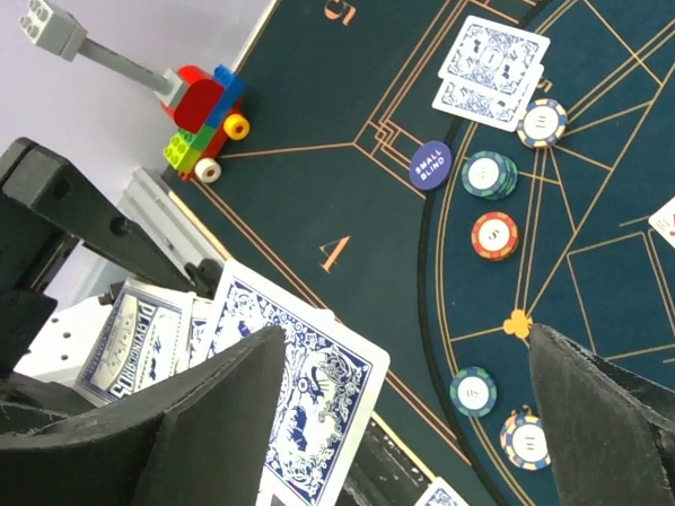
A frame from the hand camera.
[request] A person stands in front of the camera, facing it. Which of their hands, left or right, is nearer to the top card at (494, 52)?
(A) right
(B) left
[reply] B
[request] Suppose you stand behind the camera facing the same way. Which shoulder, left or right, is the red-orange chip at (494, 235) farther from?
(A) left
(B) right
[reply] A
